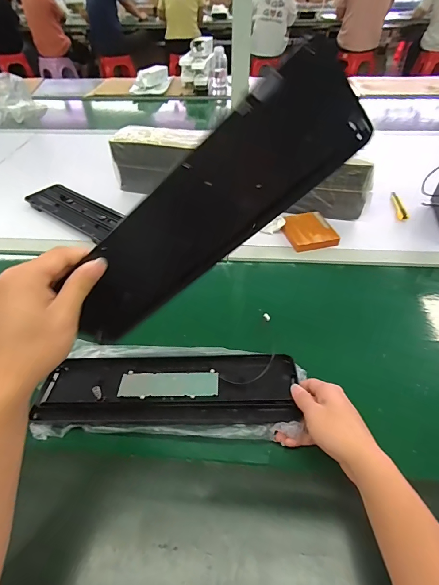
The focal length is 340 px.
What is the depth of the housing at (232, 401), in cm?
47.7
